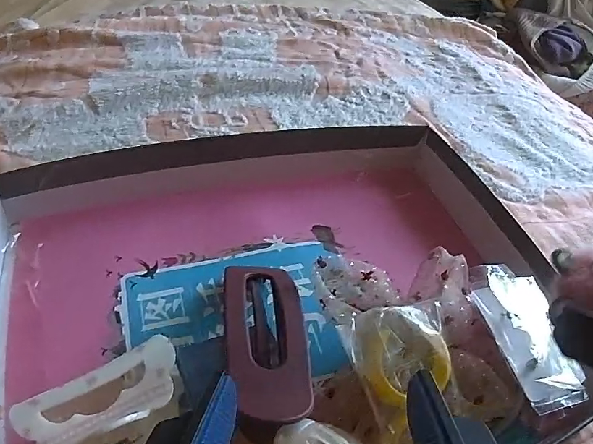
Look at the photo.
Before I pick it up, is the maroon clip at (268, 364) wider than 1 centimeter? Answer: yes
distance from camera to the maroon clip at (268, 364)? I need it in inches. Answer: 6.5 inches
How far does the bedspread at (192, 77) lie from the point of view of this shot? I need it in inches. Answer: 14.6 inches
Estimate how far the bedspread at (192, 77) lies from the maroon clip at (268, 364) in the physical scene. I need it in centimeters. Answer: 31.3 centimeters
